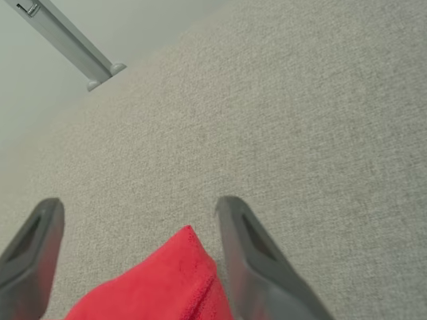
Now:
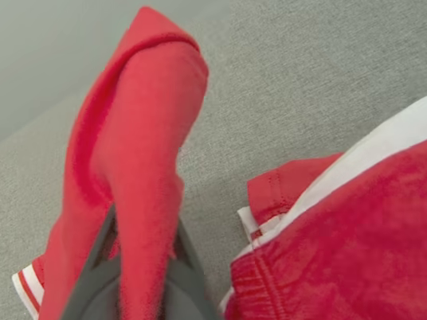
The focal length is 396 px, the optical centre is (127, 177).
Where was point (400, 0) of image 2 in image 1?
out of view
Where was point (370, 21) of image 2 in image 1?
out of view
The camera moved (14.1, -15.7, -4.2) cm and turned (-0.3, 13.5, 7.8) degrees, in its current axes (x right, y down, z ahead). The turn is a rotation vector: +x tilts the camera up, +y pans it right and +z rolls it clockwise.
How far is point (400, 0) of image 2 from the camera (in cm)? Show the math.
Same point in image 1: out of view, so can't triangulate
Depth ≈ 21.0 cm
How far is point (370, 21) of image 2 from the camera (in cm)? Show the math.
Same point in image 1: out of view, so can't triangulate
Depth ≈ 21.3 cm
